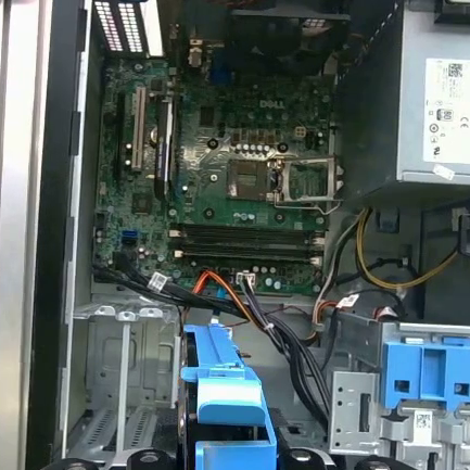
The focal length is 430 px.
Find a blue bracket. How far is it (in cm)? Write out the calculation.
Location: (454, 372)
Endpoints: (442, 340), (442, 402)
Apparent size = 402 − 340 = 62 px
Real size ≈ 4.3 cm
Depth = focal length × real size ÷ apparent size = 430 × 4.3 ÷ 62 = 29.8 cm
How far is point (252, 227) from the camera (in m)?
0.455
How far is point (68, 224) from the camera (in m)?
0.304
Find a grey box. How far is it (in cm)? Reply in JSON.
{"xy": [383, 111], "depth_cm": 34.4}
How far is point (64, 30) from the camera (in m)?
0.303
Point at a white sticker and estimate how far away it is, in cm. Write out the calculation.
Location: (454, 98)
Endpoints: (451, 162), (454, 60)
Apparent size = √((454 − 451)² + (162 − 60)²) = 102 px
Real size ≈ 7.7 cm
Depth = focal length × real size ÷ apparent size = 430 × 7.7 ÷ 102 = 32.5 cm
